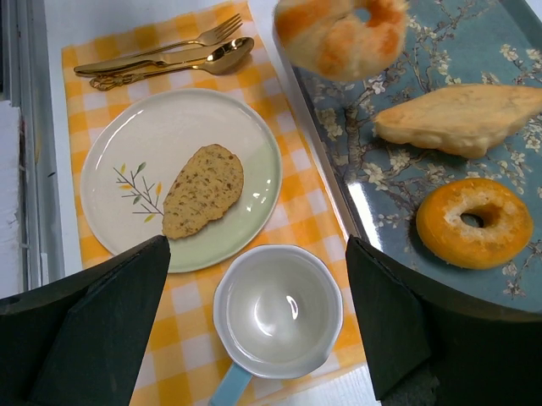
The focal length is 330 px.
> What is the true 3D distance from the white plate near <128, 161> to the seeded bread slice near <203, 191>? Say it as you would aloud.
ten centimetres
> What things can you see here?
A plate with a slice of bread, a gold knife, fork and spoon, a cup, a checkered cloth, and a floral tray with bread and bagels.
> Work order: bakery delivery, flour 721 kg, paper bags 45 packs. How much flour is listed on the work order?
721 kg
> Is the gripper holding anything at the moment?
No, nothing is held
> the depth at the seeded bread slice near <203, 191>? Say it as you would aloud.
thirty-two centimetres
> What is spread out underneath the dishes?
A yellow and white checkered cloth
> What's the camera depth reading for the white plate near <128, 161>? Say it as you would aloud.
thirty-six centimetres
